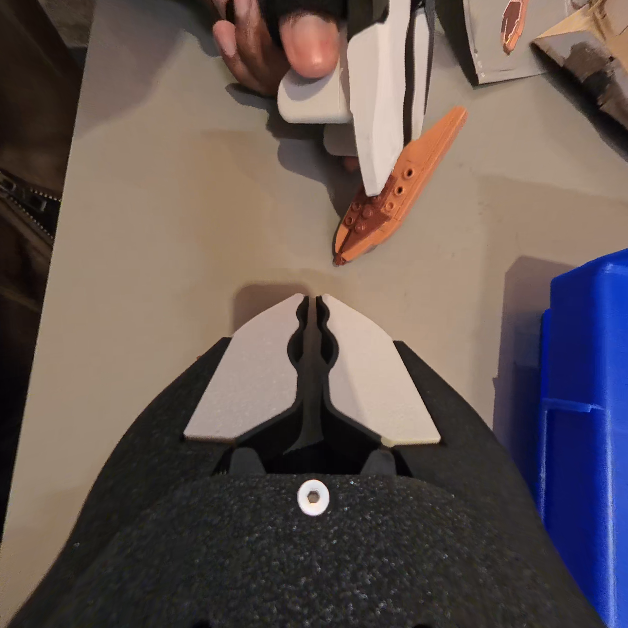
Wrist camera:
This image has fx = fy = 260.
| the spot at (255,43) depth | 0.142 m. |
| the spot at (468,61) observed depth | 0.197 m. |
| range to the spot at (418,320) | 0.159 m. |
| sensor-to-spot at (217,201) distance | 0.171 m. |
| viewer distance to the spot at (306,362) | 0.152 m. |
| more distant: the spot at (499,188) or the spot at (288,383) | The spot at (499,188). |
| spatial distance the spot at (217,201) to the spot at (418,320) | 0.148 m. |
